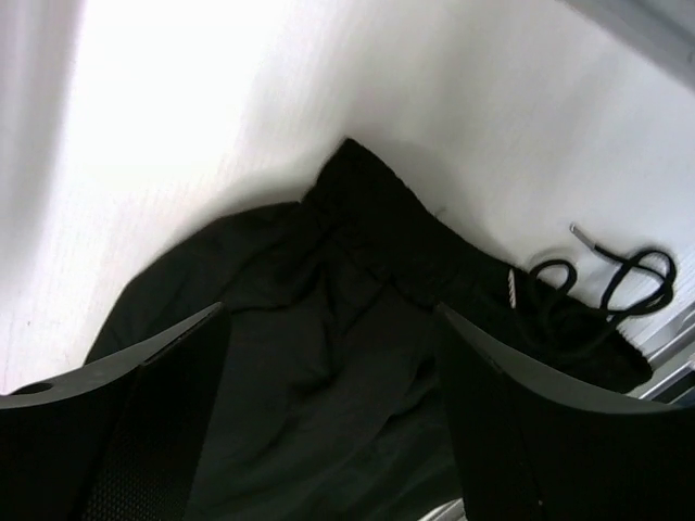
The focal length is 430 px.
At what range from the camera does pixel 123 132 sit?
19.8 centimetres

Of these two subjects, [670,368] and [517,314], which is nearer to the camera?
[517,314]

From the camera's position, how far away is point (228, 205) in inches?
8.69

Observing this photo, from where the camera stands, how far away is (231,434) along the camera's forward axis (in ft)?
0.98

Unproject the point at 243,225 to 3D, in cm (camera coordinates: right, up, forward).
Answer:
(-5.4, 2.2, 22.2)

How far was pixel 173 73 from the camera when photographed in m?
0.18

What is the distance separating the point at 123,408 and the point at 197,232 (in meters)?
0.16

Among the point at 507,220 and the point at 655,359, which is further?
the point at 655,359

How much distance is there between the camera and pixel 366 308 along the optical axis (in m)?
0.26

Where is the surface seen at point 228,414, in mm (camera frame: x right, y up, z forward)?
(-82, -101, 292)

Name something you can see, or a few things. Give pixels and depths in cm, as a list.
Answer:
- black drawstring (615,270): 24.9 cm

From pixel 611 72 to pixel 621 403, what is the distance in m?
0.18

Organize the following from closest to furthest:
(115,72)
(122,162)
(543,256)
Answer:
(115,72) < (122,162) < (543,256)

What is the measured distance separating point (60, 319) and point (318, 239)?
6.81 inches

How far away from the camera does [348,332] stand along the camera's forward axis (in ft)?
0.88

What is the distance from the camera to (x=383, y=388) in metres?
0.28

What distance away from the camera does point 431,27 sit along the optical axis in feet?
0.58

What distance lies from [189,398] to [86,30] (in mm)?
160
